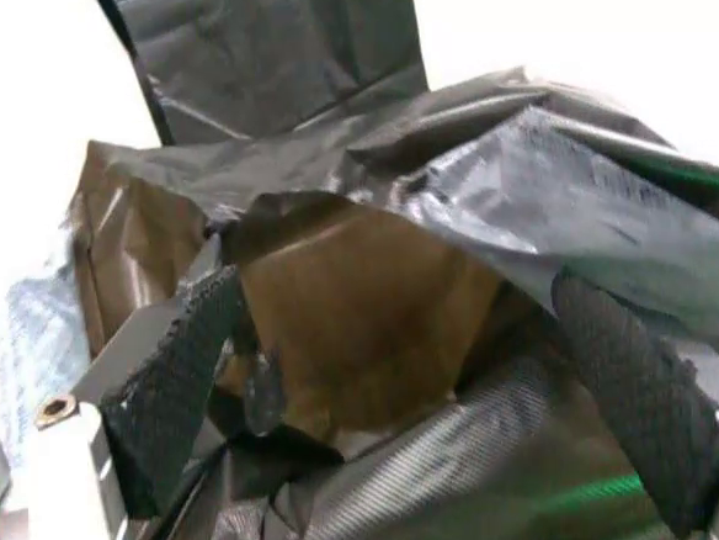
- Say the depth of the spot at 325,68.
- 42.2 cm.
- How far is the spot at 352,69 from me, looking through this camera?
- 43.6 cm.
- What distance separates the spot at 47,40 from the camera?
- 32.9 cm.
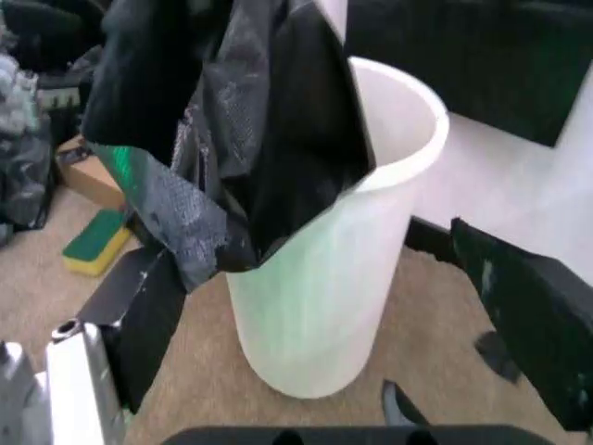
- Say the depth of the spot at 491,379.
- 40.6 cm.
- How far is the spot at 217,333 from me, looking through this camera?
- 45.5 cm.
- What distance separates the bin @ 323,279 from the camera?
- 26.7 cm.
